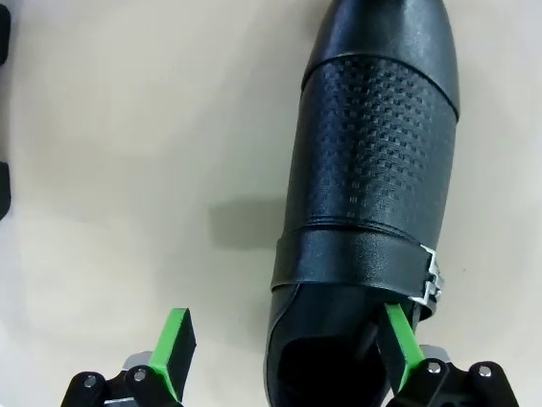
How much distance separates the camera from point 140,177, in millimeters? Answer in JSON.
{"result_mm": 214}
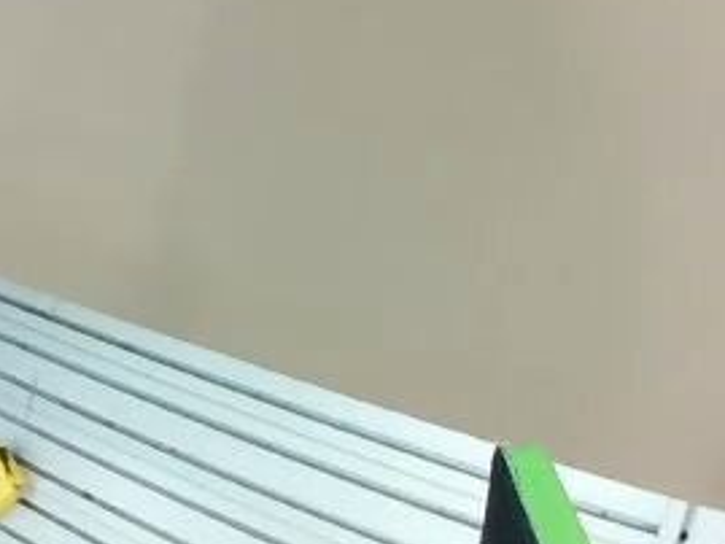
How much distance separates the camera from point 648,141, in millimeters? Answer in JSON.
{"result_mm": 419}
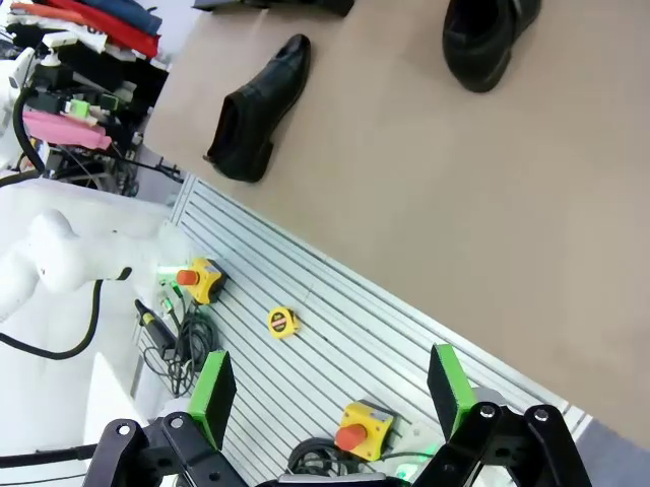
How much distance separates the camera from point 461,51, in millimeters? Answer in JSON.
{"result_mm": 342}
